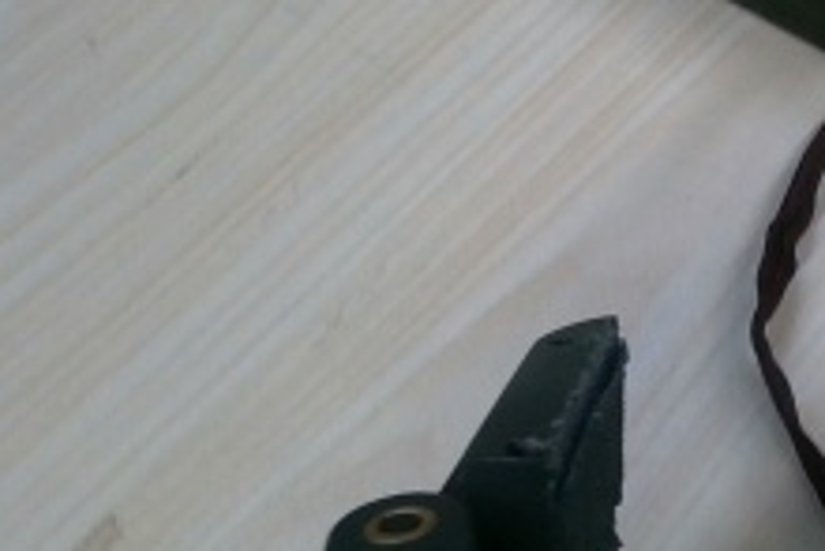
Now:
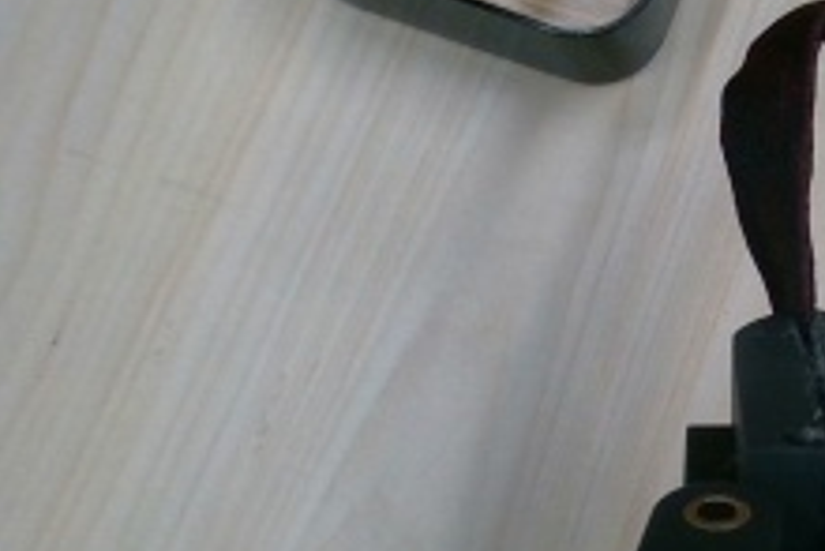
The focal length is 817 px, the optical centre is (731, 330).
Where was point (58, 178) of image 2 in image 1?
[266, 27]
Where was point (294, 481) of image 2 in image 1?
[340, 390]
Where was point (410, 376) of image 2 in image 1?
[519, 310]
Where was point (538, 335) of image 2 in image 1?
[685, 306]
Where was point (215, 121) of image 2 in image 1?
[433, 9]
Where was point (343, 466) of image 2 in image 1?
[400, 390]
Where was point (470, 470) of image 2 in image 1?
hidden
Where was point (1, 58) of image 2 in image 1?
out of view
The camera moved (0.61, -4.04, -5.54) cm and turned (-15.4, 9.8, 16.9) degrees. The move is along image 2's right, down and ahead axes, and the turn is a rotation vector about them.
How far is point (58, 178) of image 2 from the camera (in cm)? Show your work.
Match in image 1: (266, 27)
Lens distortion: too large to triangulate
Estimated depth ~ 20.7 cm
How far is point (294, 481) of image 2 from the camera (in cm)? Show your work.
Match in image 1: (340, 390)
Lens distortion: small
Without the rotation = (340, 390) rotated by (15.4, -9.8, -16.9) degrees = (160, 312)
Disparity in y = 312 - 481 = -169 px
Pixels from centre = 312 - 330 = -18 px
Depth = (focal length * move down - pixels from centre * move ahead) / disparity = (817 * (-4.04) - (-18) * (-5.54)) / (-169) = (-3300.68 - 99.72) / (-169) = -3400.4 / (-169) = 20.1 cm
